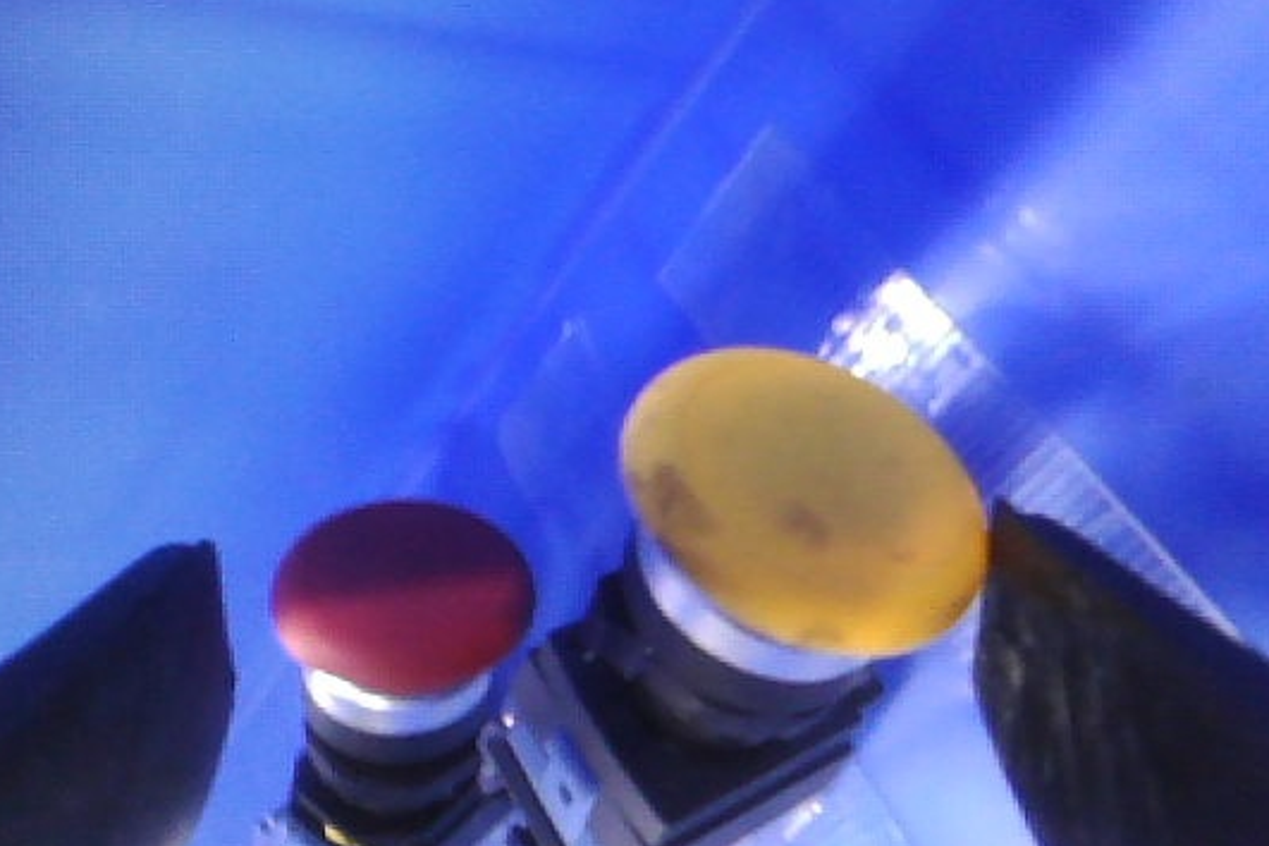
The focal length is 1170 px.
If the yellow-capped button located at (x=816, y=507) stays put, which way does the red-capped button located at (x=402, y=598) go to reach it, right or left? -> right
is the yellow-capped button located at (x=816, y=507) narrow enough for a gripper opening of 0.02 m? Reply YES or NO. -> NO
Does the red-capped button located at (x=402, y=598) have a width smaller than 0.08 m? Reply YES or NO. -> YES
